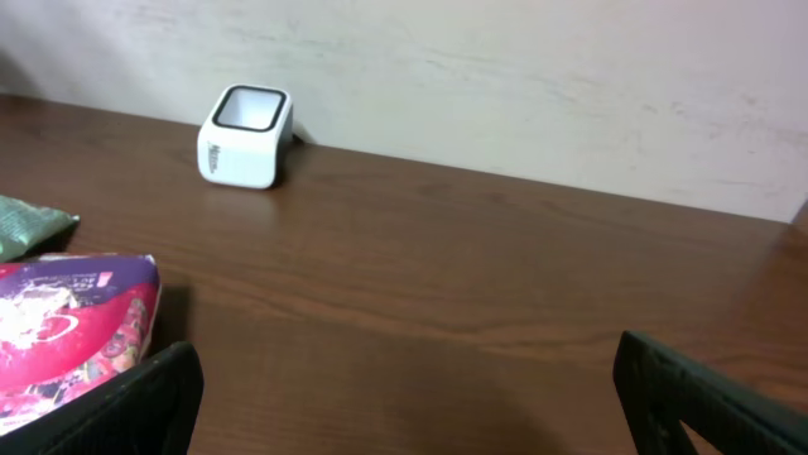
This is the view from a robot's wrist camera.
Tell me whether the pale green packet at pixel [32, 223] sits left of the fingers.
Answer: yes
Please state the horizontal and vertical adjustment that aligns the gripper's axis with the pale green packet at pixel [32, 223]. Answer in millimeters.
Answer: left 295 millimeters and down 61 millimeters
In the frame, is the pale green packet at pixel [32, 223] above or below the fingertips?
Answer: above
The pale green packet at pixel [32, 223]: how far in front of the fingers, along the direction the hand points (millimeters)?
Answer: 221 millimeters
